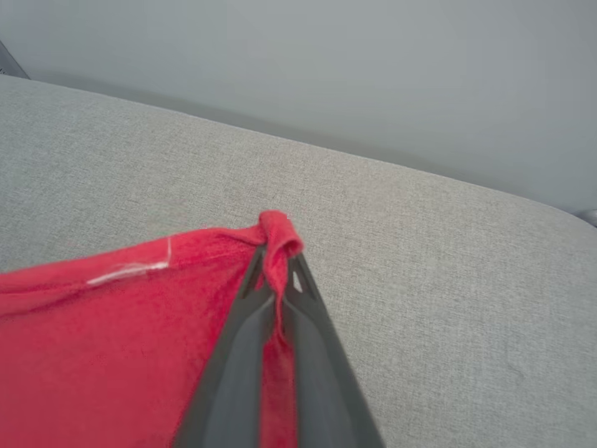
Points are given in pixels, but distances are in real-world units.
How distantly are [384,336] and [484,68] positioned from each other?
0.322 m

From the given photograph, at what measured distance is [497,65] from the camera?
0.352 m

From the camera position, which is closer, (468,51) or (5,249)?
(5,249)

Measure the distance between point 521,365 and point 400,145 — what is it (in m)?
0.343

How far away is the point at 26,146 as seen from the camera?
0.268 m

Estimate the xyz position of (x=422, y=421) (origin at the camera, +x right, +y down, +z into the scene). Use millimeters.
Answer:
(85, 136, 216)

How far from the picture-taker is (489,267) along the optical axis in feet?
0.925

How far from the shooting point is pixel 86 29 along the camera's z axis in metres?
0.471

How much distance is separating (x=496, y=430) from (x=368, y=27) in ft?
1.307

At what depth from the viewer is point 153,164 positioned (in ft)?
0.915

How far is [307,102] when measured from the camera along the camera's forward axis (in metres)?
0.477

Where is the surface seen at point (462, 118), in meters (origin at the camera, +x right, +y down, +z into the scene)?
(0.217, -0.140, 0.424)

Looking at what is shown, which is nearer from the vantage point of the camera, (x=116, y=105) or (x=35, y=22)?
(x=116, y=105)

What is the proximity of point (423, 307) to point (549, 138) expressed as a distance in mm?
324

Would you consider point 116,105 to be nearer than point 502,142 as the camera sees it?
Yes

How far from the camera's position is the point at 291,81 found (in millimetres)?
450

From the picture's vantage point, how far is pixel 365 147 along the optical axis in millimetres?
523
